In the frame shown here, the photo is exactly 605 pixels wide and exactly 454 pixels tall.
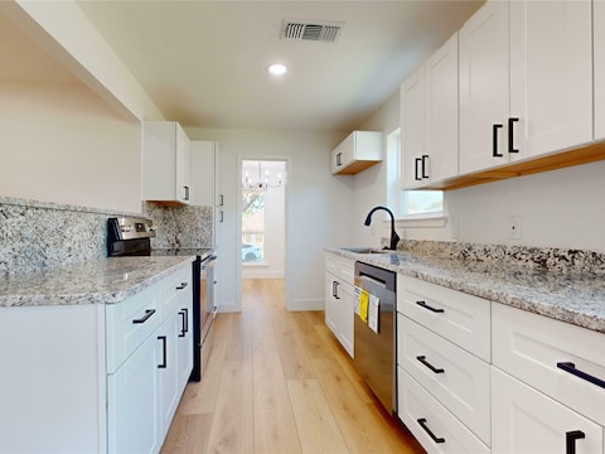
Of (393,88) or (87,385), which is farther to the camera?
(393,88)

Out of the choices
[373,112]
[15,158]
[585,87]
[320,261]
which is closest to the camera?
[585,87]

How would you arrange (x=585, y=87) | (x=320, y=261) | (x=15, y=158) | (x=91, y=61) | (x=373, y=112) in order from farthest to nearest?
(x=320, y=261), (x=373, y=112), (x=15, y=158), (x=91, y=61), (x=585, y=87)

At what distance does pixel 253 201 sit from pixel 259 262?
1376 millimetres

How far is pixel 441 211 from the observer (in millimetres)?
2467

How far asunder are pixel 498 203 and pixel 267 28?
176 centimetres

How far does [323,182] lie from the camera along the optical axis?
4.17 m

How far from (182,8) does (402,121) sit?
5.26 ft

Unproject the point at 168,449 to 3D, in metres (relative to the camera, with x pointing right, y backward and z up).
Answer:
(-0.66, -1.48, -1.09)

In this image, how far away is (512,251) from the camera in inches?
68.8

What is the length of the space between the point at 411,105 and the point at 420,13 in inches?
20.7

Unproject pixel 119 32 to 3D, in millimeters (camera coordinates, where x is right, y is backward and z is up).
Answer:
(-1197, -1937, 1264)

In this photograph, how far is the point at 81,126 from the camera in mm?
2522

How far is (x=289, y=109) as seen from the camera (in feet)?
10.9

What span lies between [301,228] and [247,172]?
9.80 ft

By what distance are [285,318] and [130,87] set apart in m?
2.85

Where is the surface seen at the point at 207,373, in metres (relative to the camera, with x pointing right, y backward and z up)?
(-0.72, -2.27, -1.09)

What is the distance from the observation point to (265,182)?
265 inches

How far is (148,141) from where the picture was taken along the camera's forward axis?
9.03 feet

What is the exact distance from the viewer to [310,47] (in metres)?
2.22

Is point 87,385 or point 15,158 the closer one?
point 87,385

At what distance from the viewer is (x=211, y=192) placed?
3575mm

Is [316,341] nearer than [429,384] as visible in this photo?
No
